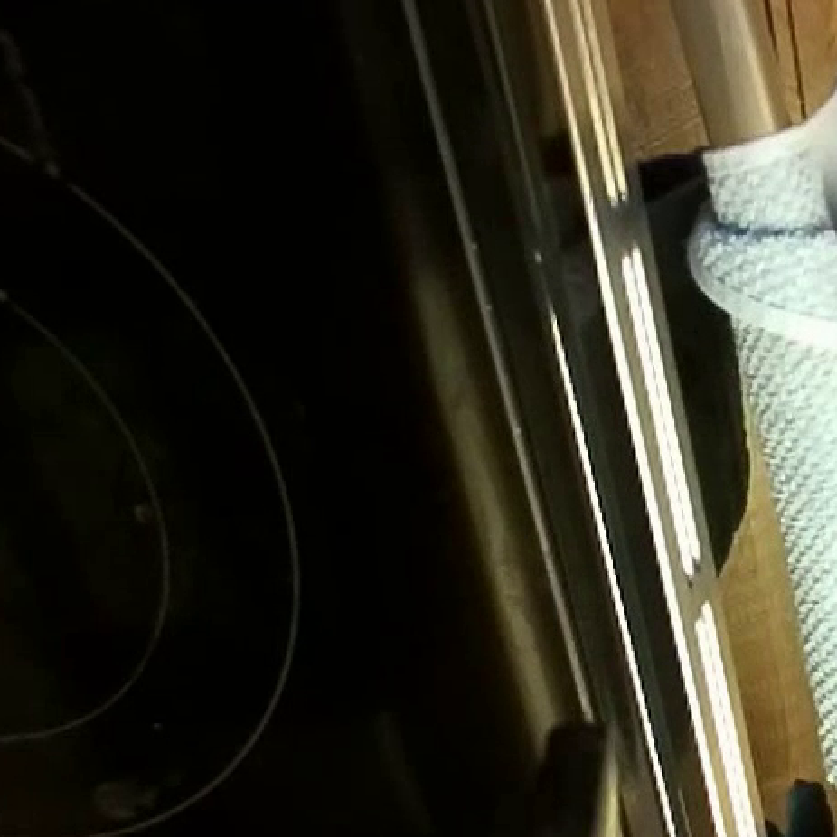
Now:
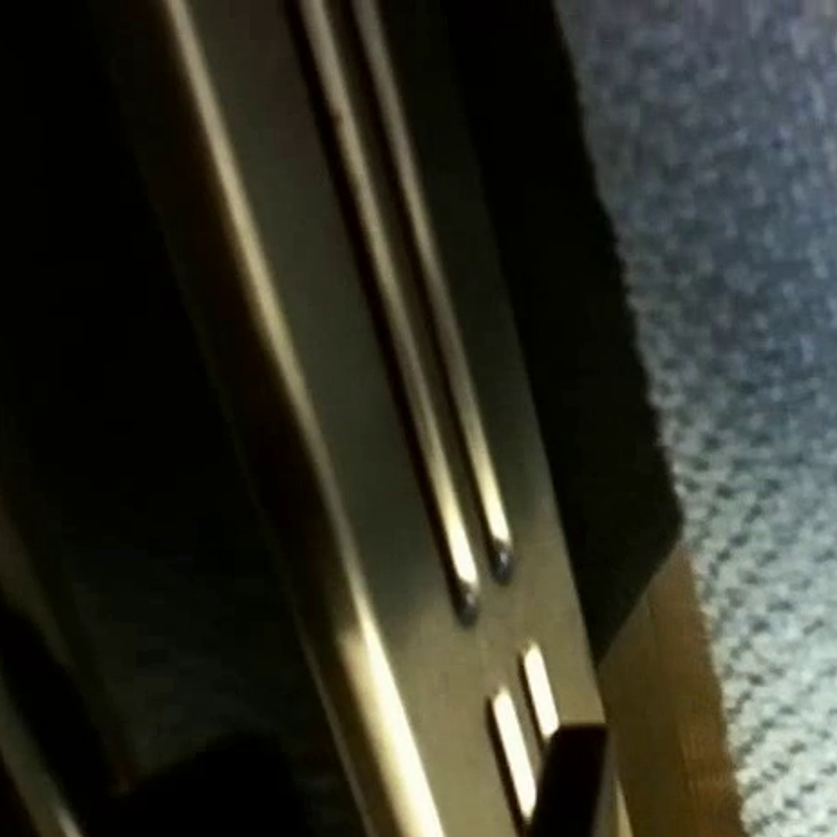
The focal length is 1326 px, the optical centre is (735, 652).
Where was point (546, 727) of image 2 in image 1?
[721, 650]
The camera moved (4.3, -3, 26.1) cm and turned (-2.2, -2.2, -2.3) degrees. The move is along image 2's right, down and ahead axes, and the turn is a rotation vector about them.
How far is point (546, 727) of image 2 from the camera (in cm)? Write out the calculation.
Match in image 1: (721, 650)
Lens distortion: small
Without the rotation = (721, 650) rotated by (2.2, 2.2, 2.3) degrees = (773, 600)
Shift in x = 773 - 546 = 227 px
Pixels from centre = 773 - 735 = 38 px
Depth = (focal length * move right - pixels from centre * move ahead) / shift = (1326 * 4.3 - 38 * 26.1) / 227 = (5701.8 - 991.8) / 227 = 4710 / 227 = 20.7 cm
